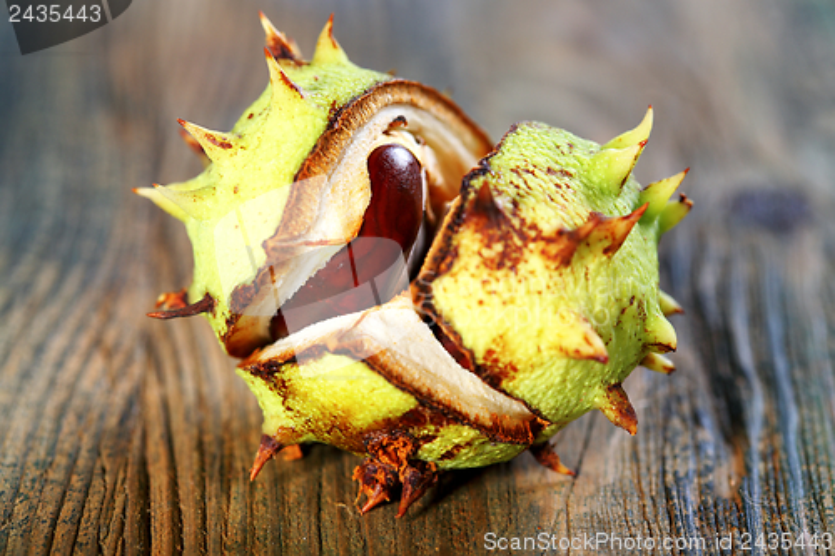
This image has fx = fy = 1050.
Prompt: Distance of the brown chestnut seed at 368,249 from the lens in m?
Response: The brown chestnut seed at 368,249 sits about 0.116 m away.

